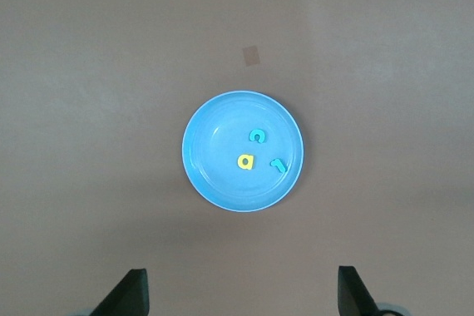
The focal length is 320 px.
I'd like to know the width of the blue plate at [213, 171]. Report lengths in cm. 19.8 cm
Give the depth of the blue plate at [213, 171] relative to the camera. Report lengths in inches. 21.5 in
